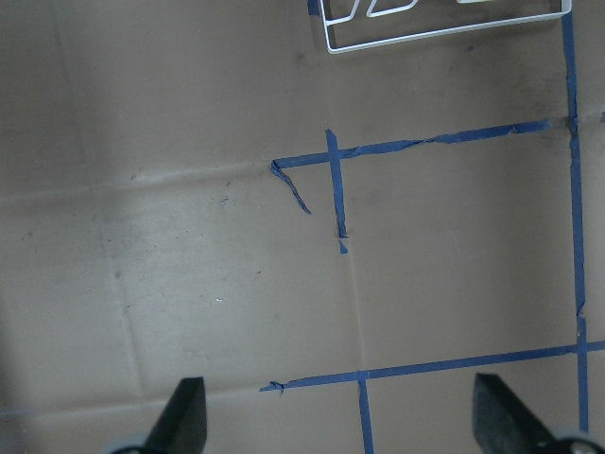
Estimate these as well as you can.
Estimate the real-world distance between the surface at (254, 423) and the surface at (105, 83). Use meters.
0.396 m.
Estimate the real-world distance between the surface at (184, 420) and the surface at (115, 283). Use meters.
0.389 m.
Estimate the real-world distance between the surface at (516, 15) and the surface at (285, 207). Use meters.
0.289 m.
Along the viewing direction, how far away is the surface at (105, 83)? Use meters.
0.437 m.
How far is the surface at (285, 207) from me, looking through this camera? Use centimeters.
45.5 cm.
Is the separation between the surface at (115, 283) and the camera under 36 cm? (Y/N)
N.
